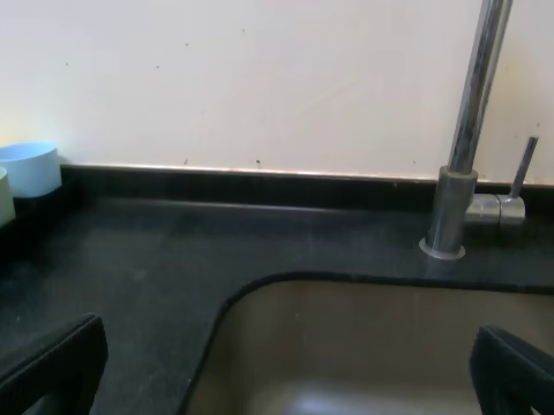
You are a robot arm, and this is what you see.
Q1. Work out how far the spot at [196, 37] is from the camera's viewpoint. (in millimeters) Roughly is fine. Don't use digits.
A1. Four hundred forty-three millimetres.

Q2. Let me know the depth of the spot at [413, 148]. (in millimeters) Roughly is fine. Don't use digits.
A2. Four hundred sixty-three millimetres.

Q3. Can you tell how far the spot at [158, 217] is from the camera? (in millimeters) Roughly is fine. Don't use digits.
A3. Four hundred eighty-seven millimetres.

Q4. Between the spot at [28, 123] and the spot at [498, 42], which is at greater depth?
A4. The spot at [28, 123].

Q5. Could you check if the spot at [366, 175] is closer to the camera than 830 millimetres?
A5. Yep.

Q6. Quick sanity check: the spot at [178, 202] more than 270 millimetres out from the camera?
A6. Yep.

